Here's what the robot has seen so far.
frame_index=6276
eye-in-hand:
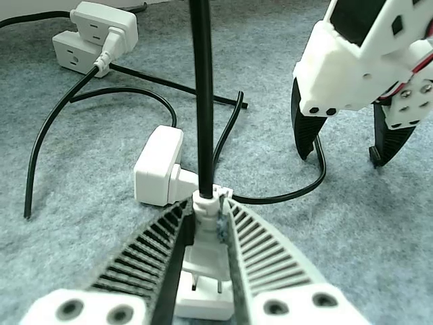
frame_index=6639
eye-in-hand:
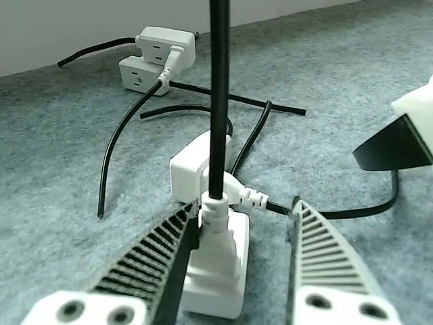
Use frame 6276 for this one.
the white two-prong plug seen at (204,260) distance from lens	13 cm
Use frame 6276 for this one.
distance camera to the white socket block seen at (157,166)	17 cm
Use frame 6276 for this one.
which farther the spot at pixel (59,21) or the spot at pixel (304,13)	the spot at pixel (304,13)
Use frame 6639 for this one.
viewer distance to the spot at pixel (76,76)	35 cm
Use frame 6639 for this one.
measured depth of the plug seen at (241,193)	16 cm
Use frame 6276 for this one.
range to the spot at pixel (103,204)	19 cm
